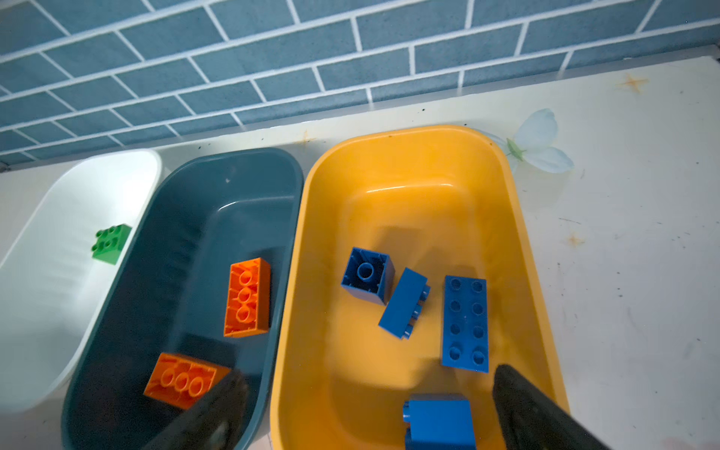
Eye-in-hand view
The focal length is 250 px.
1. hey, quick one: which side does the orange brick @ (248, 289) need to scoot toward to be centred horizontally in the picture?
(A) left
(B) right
(B)
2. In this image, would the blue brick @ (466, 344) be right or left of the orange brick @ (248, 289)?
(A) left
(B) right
(B)
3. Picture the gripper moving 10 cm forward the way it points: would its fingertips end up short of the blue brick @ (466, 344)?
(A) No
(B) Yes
(A)
